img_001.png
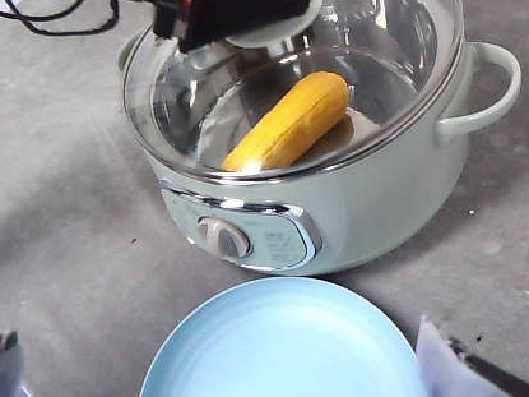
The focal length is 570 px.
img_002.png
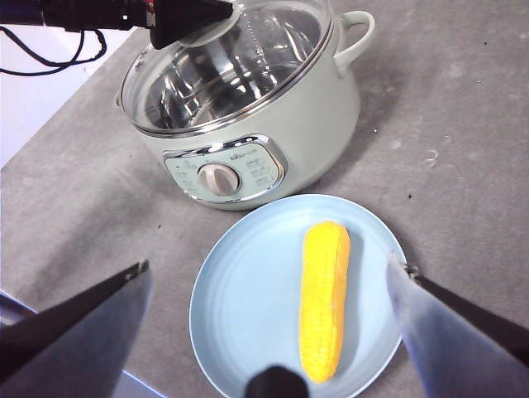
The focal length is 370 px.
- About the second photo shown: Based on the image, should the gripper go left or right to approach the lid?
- left
